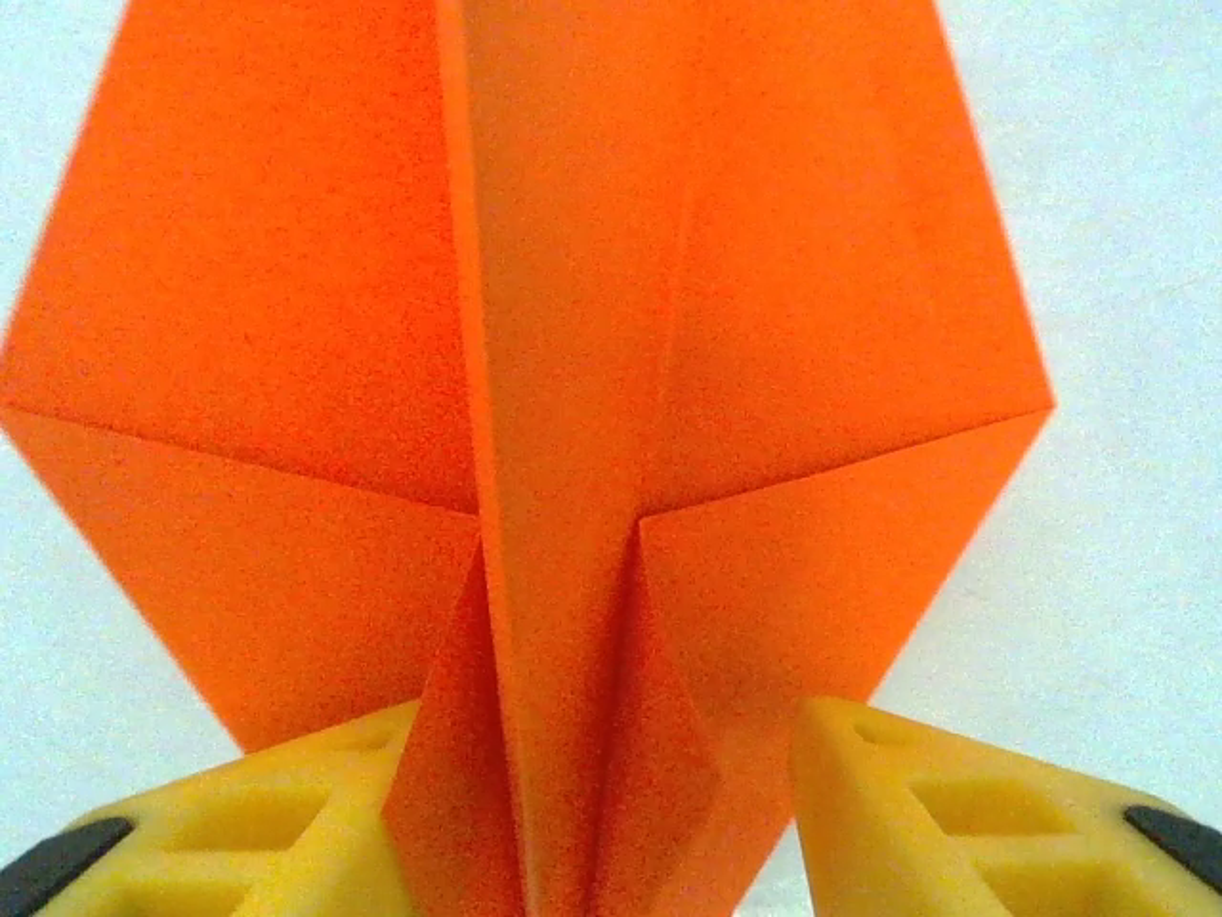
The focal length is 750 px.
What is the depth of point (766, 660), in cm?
9.4
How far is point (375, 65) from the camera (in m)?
0.09
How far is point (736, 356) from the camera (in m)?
0.10
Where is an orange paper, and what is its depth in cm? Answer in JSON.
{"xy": [676, 323], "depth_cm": 9.3}
